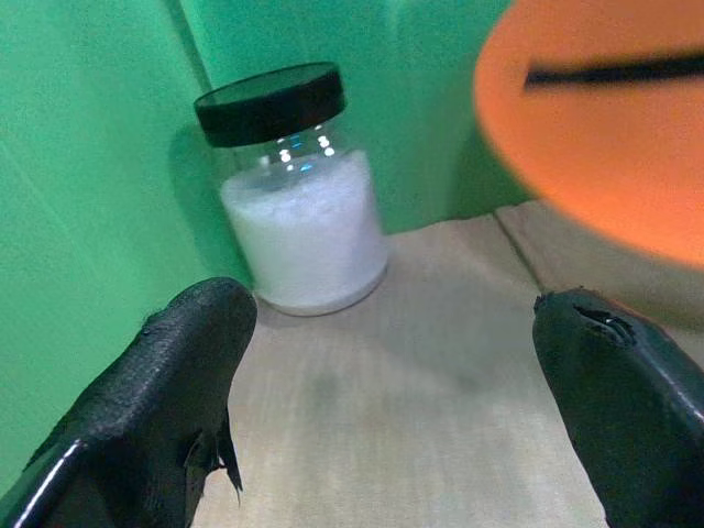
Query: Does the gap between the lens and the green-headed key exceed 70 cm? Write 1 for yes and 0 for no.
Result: I can't spot any green-headed key.
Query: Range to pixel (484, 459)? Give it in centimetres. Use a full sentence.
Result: From the look of it, pixel (484, 459) is 21.2 cm from the camera.
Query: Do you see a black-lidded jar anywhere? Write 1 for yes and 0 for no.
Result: 1
